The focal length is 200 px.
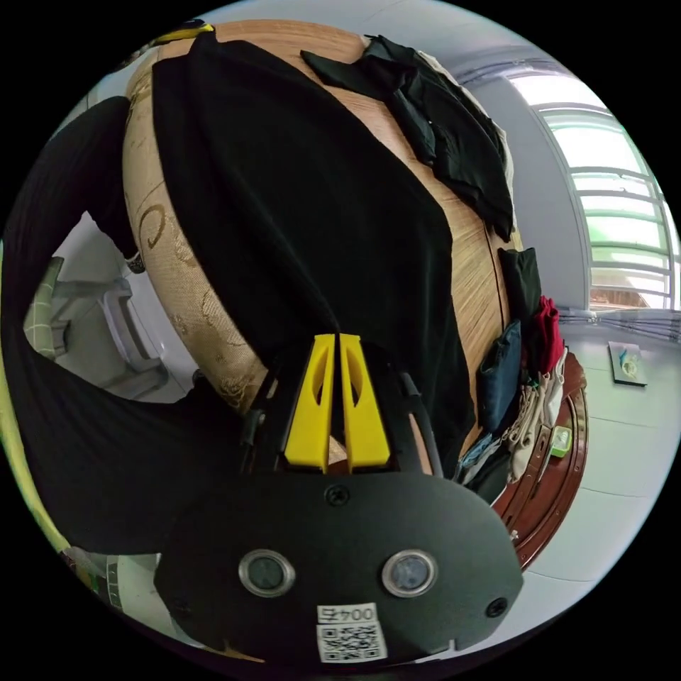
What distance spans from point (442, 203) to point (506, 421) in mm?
942

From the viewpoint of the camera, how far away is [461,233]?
0.479m

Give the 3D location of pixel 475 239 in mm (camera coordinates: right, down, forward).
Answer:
(464, -372, 536)

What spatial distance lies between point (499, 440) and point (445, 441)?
0.578 metres

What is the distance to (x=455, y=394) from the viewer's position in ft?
1.317

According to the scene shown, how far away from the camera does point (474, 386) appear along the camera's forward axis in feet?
1.988

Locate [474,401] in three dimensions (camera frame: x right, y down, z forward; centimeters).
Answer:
(50.0, 20.9, 63.5)

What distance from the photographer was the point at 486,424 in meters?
0.672

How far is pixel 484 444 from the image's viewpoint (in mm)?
687

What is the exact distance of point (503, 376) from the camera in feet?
2.058

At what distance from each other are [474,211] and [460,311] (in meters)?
0.430

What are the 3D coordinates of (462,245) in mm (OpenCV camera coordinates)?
(358, -302, 482)

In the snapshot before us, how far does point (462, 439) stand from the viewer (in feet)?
1.374

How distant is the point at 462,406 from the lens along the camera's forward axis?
1.344 ft

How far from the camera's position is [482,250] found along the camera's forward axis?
1.861ft
